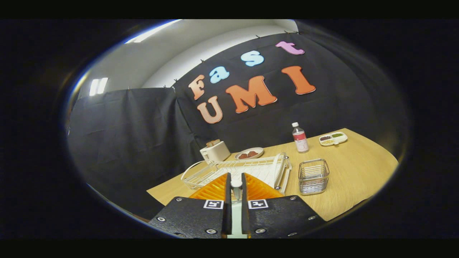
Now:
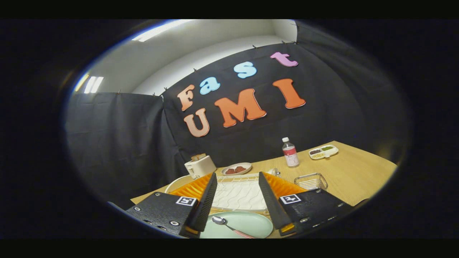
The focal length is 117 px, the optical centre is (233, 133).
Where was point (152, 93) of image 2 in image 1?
[163, 85]
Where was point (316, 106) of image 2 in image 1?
[326, 92]
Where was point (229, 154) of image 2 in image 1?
[242, 139]
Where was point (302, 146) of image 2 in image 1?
[313, 131]
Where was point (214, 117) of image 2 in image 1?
[227, 104]
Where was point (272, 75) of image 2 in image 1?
[280, 63]
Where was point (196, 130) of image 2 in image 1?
[210, 117]
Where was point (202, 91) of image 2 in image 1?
[212, 80]
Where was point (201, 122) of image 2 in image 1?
[214, 109]
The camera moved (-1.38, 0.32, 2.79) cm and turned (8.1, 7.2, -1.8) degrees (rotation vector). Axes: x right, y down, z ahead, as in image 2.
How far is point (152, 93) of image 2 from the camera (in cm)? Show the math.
In image 1: (163, 85)
Lens distortion: too large to triangulate
Depth ≈ 129.2 cm
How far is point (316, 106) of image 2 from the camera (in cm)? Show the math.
In image 1: (326, 92)
Lens distortion: too large to triangulate
Depth ≈ 61.7 cm
